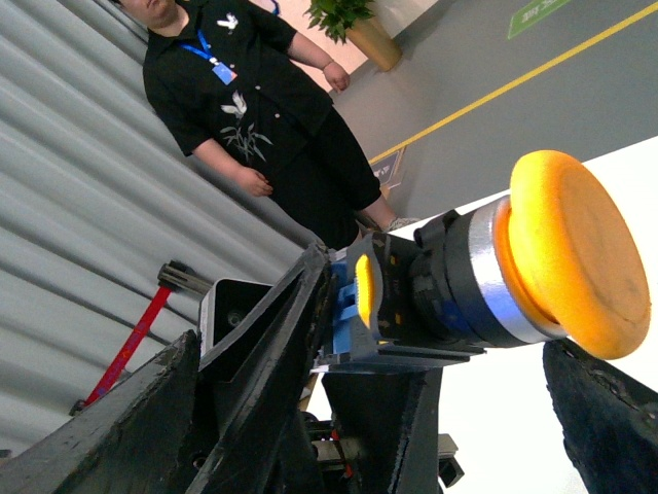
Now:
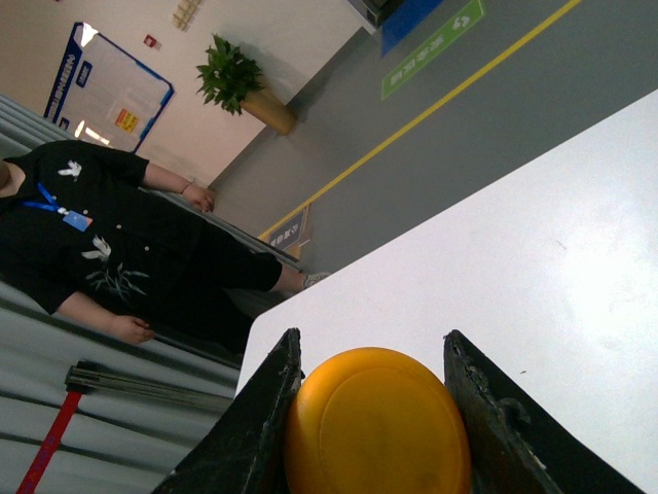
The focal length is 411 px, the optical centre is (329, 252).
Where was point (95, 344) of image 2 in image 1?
[187, 247]
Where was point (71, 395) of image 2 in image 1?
[162, 290]
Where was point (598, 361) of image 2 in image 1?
out of view
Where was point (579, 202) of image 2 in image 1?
out of view
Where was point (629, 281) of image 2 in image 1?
out of view
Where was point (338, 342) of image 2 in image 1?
hidden
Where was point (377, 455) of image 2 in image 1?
moved
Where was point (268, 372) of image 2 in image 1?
on the gripper
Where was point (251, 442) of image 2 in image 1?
on the gripper
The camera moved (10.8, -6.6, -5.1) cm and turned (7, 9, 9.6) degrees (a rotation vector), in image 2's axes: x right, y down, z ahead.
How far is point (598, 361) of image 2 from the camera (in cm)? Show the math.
Same point in image 1: out of view, so can't triangulate
Depth ≈ 32.8 cm
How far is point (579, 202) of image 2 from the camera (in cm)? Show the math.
Same point in image 1: out of view, so can't triangulate
Depth ≈ 40.8 cm
